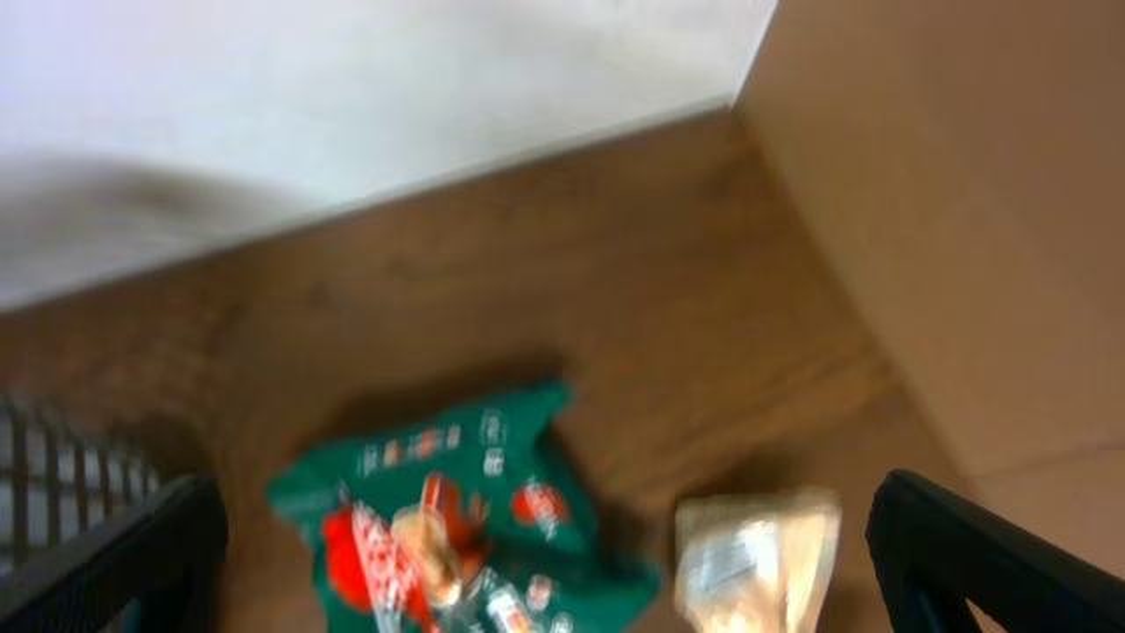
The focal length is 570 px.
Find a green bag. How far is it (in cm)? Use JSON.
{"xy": [440, 510], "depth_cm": 35.1}
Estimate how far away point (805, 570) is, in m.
0.379
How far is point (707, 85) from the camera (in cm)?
58.3
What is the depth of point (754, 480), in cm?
45.8
